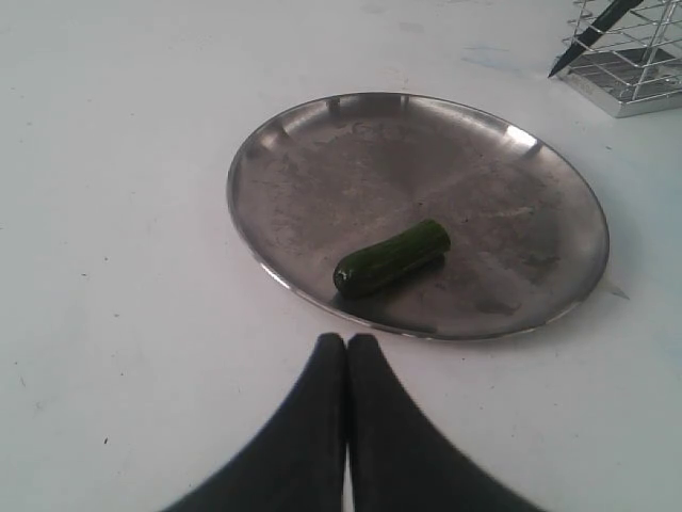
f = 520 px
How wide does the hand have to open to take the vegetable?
0.027 metres.
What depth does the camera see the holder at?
0.593 metres.
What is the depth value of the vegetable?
0.313 metres.
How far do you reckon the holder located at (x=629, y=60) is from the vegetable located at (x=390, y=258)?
0.455 metres.
